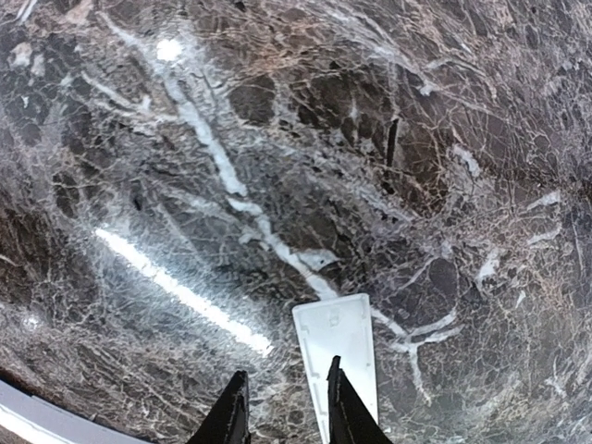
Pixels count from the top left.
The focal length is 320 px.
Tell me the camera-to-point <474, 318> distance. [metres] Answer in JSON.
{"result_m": 0.121}

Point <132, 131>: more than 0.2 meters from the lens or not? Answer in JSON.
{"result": false}

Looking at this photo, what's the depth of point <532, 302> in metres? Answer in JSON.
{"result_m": 0.121}

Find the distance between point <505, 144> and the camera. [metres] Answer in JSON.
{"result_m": 0.103}

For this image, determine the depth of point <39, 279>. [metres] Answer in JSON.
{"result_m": 0.117}

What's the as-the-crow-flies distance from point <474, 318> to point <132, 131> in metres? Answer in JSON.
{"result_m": 0.161}

